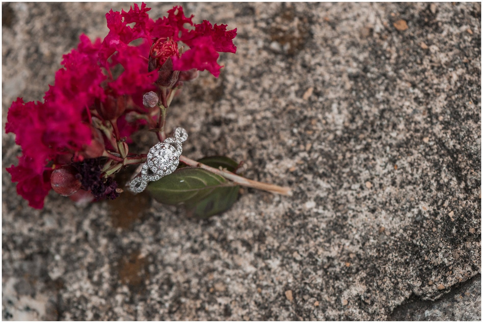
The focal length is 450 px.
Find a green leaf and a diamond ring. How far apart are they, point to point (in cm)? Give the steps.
Green leaf: at (195, 191), depth ≈ 12.5 cm
Diamond ring: at (160, 161), depth ≈ 11.2 cm
Difference across the image ≈ 1.1 cm
Depth difference = 12.5 − 11.2 = 1.3 cm
Total distance = √(difference across the image² + depth difference²) = √(1.1² + 1.3²) = 1.7 cm
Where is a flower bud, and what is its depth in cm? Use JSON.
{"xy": [163, 62], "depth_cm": 10.5}
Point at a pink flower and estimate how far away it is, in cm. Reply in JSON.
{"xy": [205, 48], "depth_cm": 10.0}
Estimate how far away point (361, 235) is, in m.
0.131
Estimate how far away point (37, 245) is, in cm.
14.2
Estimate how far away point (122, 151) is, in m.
0.108
